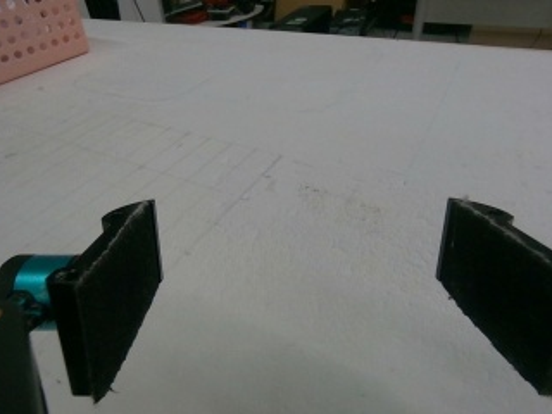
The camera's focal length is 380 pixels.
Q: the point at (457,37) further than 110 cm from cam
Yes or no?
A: yes
